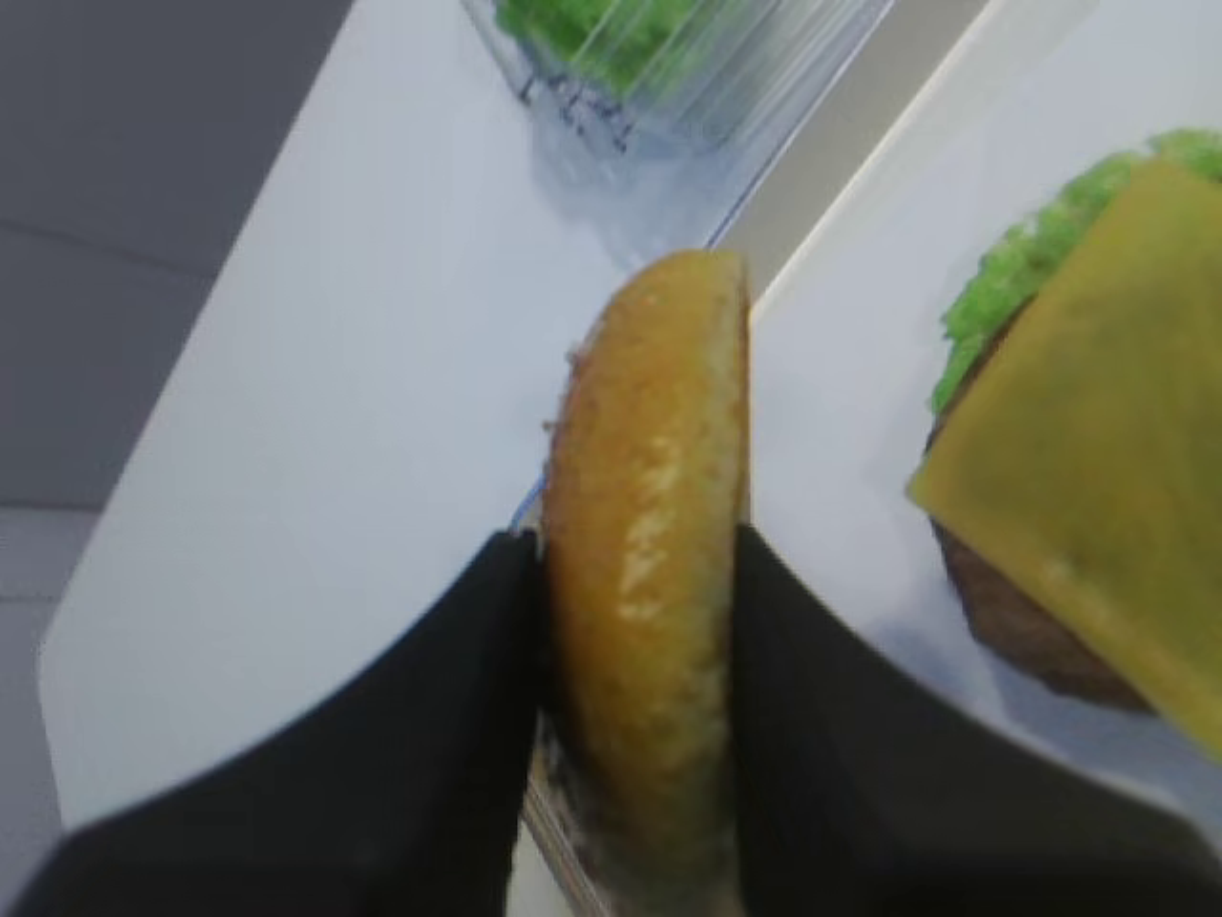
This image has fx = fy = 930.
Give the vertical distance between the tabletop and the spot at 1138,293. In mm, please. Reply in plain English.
Its height is 47 mm.
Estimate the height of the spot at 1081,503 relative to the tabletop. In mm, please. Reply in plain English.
It's 53 mm up.
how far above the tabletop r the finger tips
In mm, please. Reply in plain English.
The tips are 150 mm up.
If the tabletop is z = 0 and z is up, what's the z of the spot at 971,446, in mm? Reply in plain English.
It's 54 mm up.
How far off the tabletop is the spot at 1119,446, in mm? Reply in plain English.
It's 50 mm up.
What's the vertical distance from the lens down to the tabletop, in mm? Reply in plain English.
It's 242 mm up.
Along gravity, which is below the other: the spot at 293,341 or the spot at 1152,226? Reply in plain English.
It's the spot at 293,341.
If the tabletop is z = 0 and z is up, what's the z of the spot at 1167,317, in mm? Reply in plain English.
Its height is 48 mm.
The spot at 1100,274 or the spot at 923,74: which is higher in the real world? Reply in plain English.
It's the spot at 1100,274.
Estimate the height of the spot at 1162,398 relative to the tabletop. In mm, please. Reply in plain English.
It's 48 mm up.
